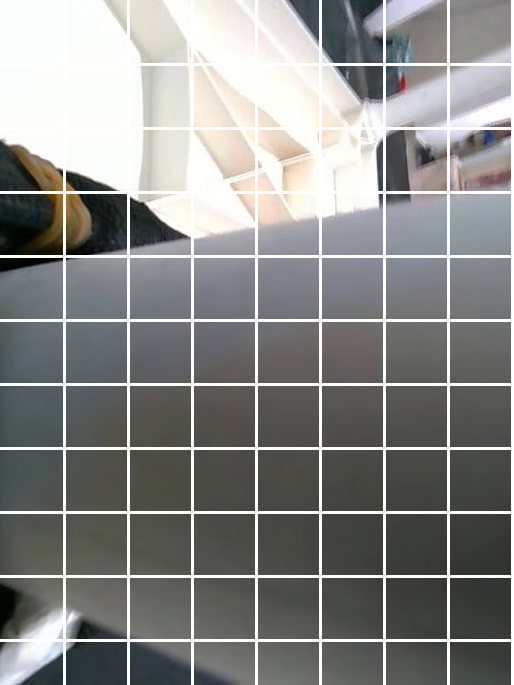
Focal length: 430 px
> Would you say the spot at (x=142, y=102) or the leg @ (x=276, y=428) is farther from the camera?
The spot at (x=142, y=102)
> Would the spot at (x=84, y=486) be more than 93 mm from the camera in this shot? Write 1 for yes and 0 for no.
0
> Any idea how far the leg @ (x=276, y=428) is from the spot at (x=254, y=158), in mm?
287 mm
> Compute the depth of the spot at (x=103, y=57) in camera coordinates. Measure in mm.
227 mm
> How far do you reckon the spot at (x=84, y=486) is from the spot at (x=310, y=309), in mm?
39 mm
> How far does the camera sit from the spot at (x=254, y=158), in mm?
299 mm
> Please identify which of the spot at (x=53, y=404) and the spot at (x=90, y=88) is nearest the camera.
The spot at (x=53, y=404)
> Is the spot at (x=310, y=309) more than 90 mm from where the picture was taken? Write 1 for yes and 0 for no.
0
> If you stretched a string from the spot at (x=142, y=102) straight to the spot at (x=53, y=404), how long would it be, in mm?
235 mm
